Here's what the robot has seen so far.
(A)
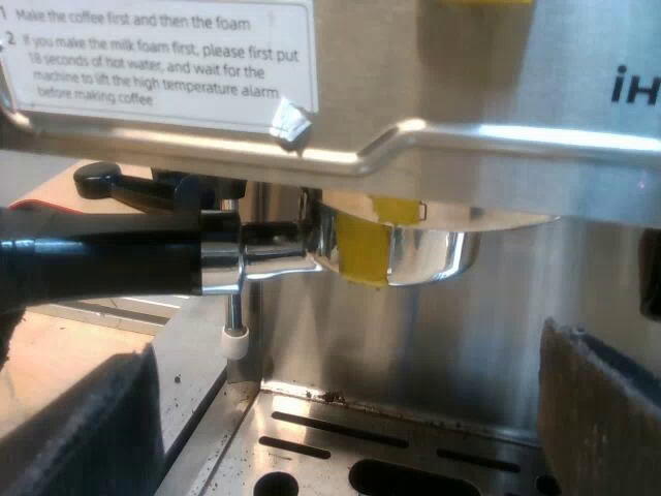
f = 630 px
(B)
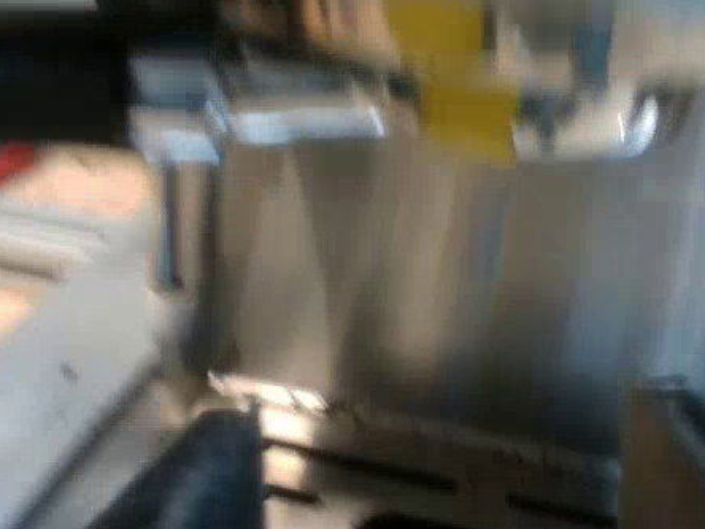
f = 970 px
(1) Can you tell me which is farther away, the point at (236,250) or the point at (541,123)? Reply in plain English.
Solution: That would be the point at (236,250).
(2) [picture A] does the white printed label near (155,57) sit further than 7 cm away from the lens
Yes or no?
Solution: Yes.
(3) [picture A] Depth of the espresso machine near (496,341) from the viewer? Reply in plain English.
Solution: Around 28.3 cm.
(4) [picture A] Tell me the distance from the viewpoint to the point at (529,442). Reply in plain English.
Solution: The camera is 29.5 cm from the point at (529,442).
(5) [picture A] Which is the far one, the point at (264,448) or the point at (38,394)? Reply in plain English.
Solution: My answer is the point at (38,394).
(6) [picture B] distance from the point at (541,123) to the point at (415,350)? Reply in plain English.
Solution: ~13.8 cm
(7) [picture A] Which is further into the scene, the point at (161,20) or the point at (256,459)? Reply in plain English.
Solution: It would be the point at (256,459).
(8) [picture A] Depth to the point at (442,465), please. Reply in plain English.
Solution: Depth: 28.4 cm.
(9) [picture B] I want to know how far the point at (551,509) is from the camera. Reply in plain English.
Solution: The camera is 25.5 cm from the point at (551,509).
